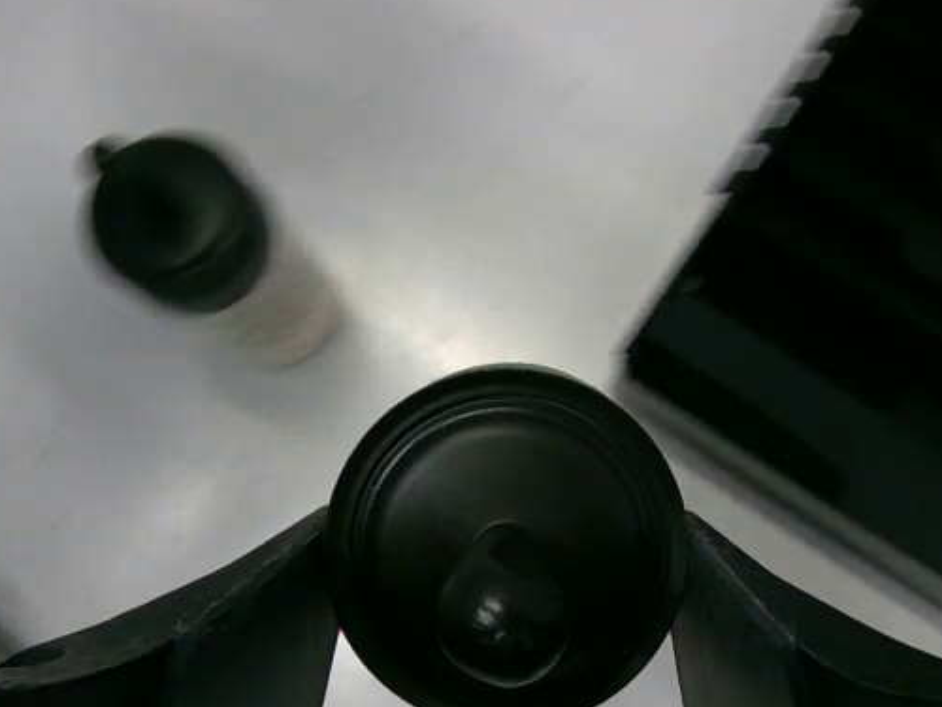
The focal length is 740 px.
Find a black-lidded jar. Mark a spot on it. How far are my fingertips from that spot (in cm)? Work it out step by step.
Where the fingertips would meet: at (506, 527), depth ≈ 14.9 cm
Black-lidded jar: at (185, 230), depth ≈ 25.0 cm
Ahead = object depth - fingertip depth = 25.0 - 14.9 = 10.1 cm
Right of the fingertips ≈ -11.3 cm
Down from the fingertips ≈ -8.8 cm
Straight-line distance = sqrt(ahead^2 + right^2 + down^2) = sqrt(10.1^2 + (-11.3)^2 + (-8.8)^2) = 17.5 cm
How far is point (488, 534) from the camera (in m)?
0.115
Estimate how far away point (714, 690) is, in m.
0.107
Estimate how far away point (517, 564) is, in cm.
10.8
